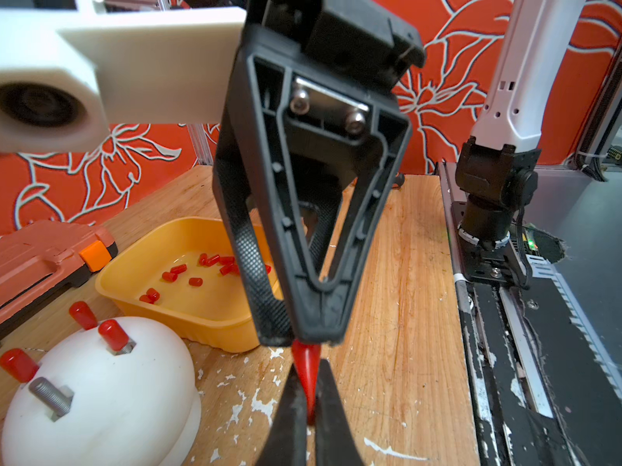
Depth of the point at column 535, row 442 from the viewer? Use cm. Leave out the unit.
22.0

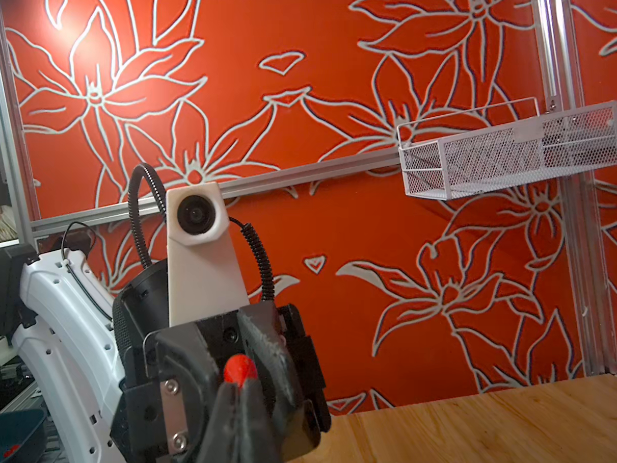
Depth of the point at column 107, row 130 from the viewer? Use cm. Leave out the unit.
59.5

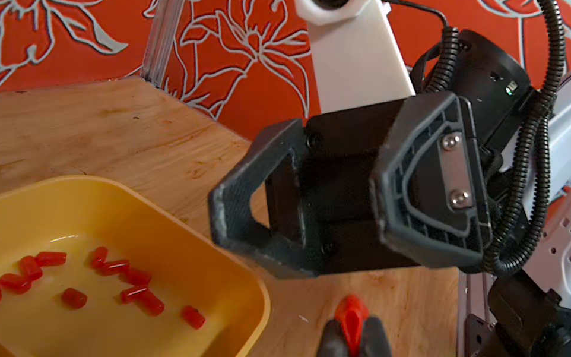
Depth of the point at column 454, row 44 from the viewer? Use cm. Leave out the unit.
18.3

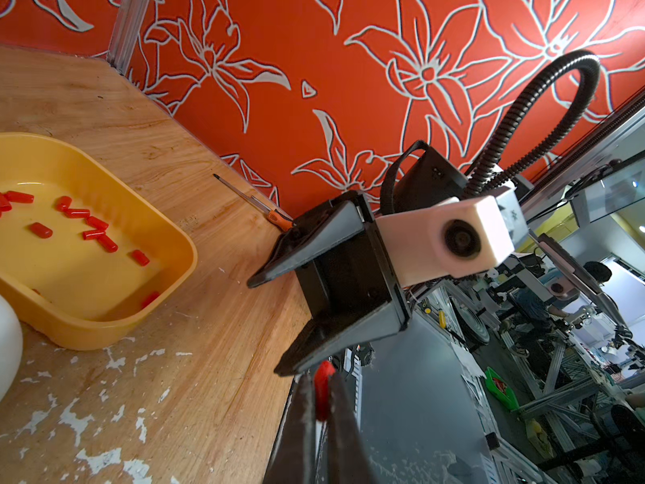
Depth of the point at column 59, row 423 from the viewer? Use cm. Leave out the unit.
23.1

